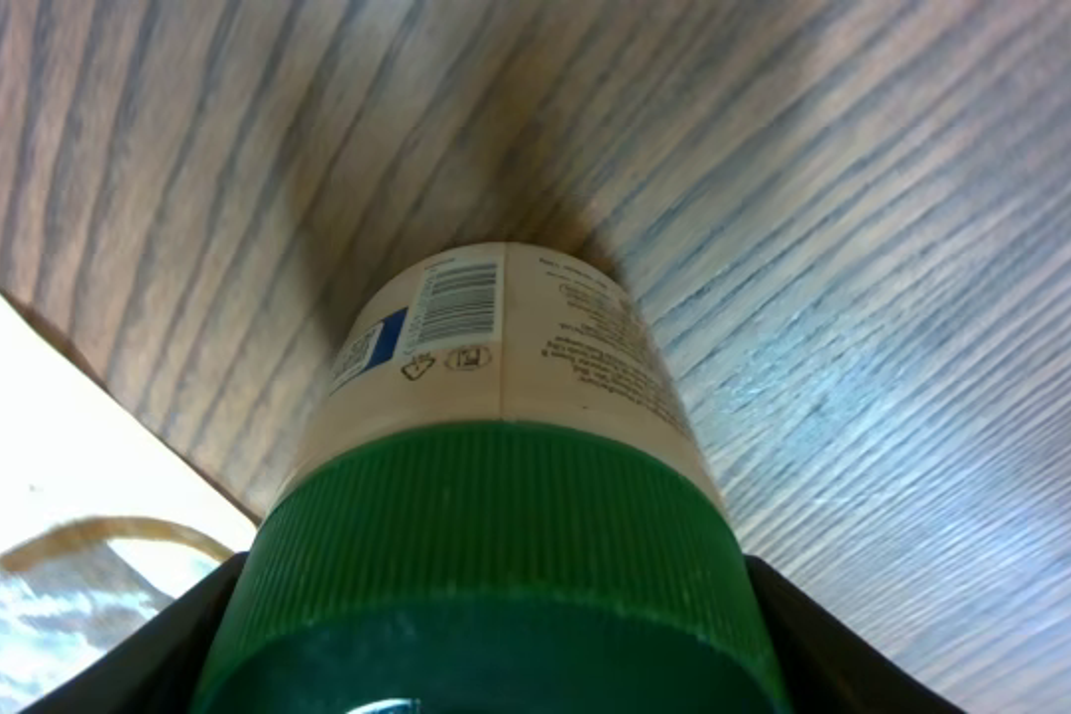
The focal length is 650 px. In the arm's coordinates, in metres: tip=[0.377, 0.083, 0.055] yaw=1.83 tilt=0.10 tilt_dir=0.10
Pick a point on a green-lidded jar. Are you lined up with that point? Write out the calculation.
Green-lidded jar: at (494, 572)
Where the gripper would land: (519, 371)
Error right in the image ≈ -0.002 m
Error up in the image ≈ 0.033 m, ignoring height (the point only appears below the landing spot because of the viewpoint)
Image right, in the arm's axes = (cos(yaw), sin(yaw)) = (cos(1.83), sin(1.83)) = (-0.256, 0.967)
Image up, in the arm's axes = (-sin(yaw), cos(yaw)) = (-0.967, -0.256)
Move = error right × image right + error up × image up = -0.002 × (-0.256, 0.967) + 0.033 × (-0.967, -0.256) = (-0.031, -0.010) m
Goal = tip + move = (0.377, 0.083) + (-0.031, -0.010) = (0.346, 0.073) m
Distance to move = √((-0.031)² + (-0.010)²) = 0.033 m
Lined up (within 0.02 m)? 0.033 ≥ 0.02, so no
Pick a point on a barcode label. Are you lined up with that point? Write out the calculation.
Barcode label: at (455, 310)
Where the gripper would land: (519, 371)
Error right in the image ≈ -0.010 m
Error up in the image ≈ 0.033 m
Image right, in the arm's axes = (cos(yaw), sin(yaw)) = (cos(1.83), sin(1.83)) = (-0.256, 0.967)
Image up, in the arm's axes = (-sin(yaw), cos(yaw)) = (-0.967, -0.256)
Move = error right × image right + error up × image up = -0.010 × (-0.256, 0.967) + 0.033 × (-0.967, -0.256) = (-0.029, -0.018) m
Goal = tip + move = (0.377, 0.083) + (-0.029, -0.018) = (0.348, 0.065) m
Distance to move = √((-0.029)² + (-0.018)²) = 0.034 m
Lined up (within 0.02 m)? 0.034 ≥ 0.02, so no
